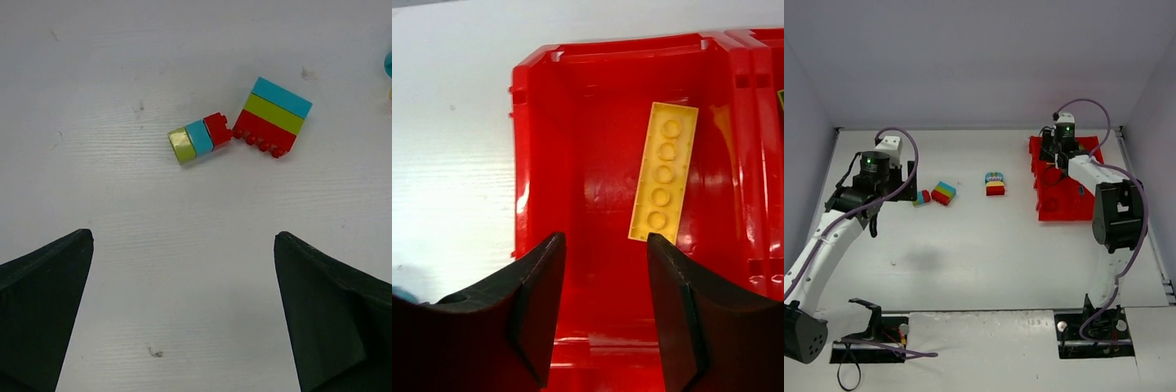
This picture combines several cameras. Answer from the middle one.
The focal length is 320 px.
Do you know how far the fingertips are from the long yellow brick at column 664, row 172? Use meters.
0.086 meters
